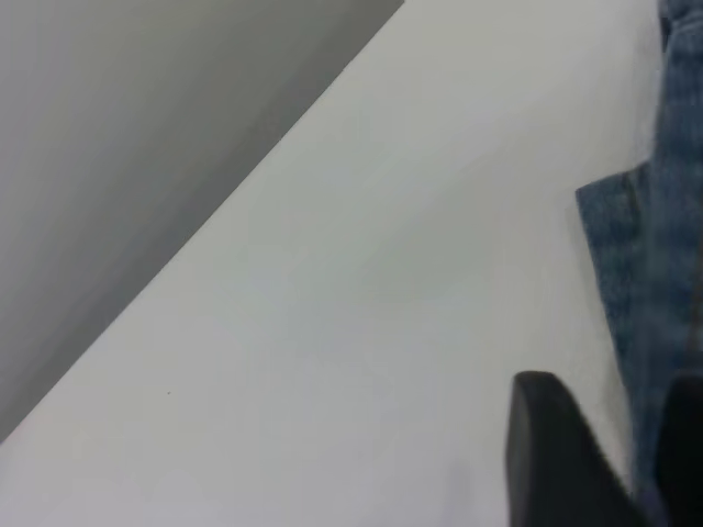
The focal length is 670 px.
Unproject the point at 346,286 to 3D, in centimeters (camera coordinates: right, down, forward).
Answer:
(-0.5, 0.6, 26.7)

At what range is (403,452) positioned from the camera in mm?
248

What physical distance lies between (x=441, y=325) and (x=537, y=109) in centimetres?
8.2

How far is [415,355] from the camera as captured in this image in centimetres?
24.8

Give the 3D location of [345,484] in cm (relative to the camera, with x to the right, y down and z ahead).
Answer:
(-0.5, 8.3, 26.2)

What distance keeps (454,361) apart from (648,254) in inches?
2.93

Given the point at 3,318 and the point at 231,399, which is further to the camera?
the point at 3,318

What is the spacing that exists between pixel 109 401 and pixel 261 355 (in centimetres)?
10.8

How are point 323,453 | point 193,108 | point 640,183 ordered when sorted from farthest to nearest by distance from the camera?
point 193,108
point 323,453
point 640,183

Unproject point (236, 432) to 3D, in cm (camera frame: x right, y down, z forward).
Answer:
(-5.4, 7.1, 29.6)

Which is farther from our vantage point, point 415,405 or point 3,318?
point 3,318

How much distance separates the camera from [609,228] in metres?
0.21

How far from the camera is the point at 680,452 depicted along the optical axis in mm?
120

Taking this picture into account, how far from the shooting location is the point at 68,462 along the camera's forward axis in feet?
1.19

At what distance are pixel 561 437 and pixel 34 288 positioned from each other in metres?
0.38

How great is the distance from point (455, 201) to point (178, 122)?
18.4cm

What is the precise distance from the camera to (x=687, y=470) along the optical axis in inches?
4.66

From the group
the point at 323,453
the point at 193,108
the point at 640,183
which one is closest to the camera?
the point at 640,183

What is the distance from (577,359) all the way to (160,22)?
0.799 ft

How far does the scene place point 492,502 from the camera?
0.23m

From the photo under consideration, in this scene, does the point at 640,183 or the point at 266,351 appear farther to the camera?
the point at 266,351

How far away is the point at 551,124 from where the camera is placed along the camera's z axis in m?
0.22

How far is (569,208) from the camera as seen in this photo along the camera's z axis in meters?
0.22
